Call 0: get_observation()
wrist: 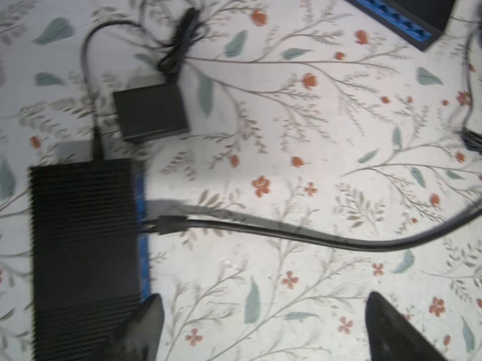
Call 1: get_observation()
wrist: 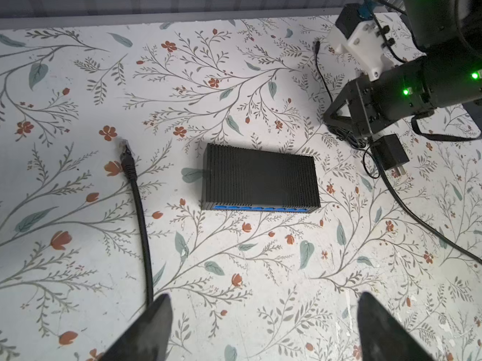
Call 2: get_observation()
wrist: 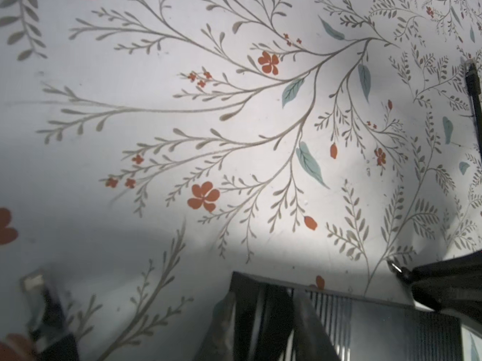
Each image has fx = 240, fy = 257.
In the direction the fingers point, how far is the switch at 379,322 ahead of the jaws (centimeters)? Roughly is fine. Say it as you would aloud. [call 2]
one centimetre
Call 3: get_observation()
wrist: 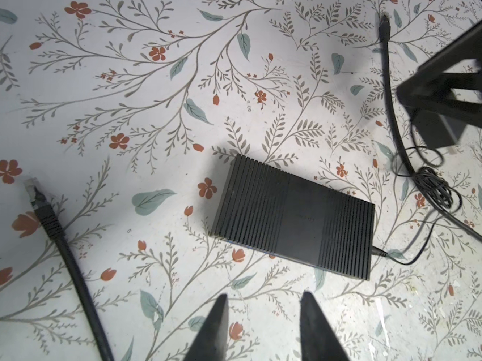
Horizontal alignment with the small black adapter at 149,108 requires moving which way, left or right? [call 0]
left
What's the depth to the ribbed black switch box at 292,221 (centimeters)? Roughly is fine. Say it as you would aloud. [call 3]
twenty-one centimetres
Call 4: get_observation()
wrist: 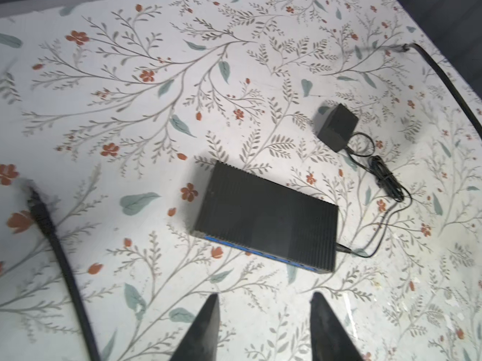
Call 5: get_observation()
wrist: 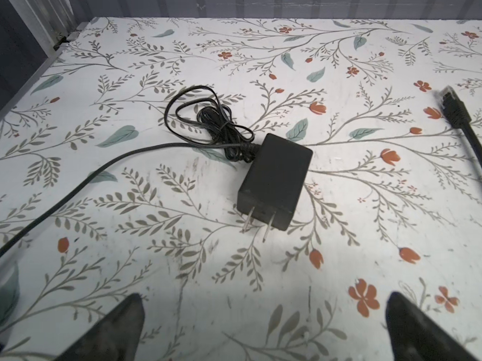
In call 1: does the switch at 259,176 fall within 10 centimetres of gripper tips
no
